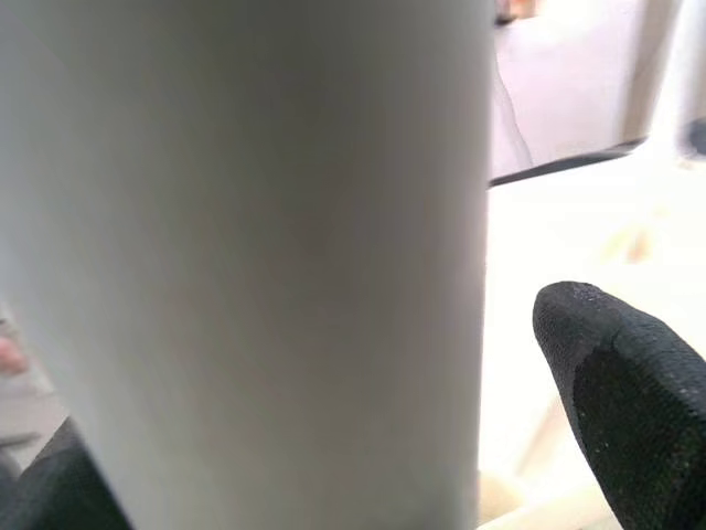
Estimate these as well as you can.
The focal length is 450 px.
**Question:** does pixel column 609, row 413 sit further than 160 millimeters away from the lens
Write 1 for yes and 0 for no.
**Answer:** 0

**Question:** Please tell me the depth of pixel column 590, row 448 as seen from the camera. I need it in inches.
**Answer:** 3 inches

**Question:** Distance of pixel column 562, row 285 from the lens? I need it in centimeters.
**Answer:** 9 centimeters

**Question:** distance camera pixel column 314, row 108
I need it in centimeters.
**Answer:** 4 centimeters

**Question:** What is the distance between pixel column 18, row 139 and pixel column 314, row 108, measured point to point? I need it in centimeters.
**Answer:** 3 centimeters

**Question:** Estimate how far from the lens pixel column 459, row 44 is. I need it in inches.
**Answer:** 2 inches

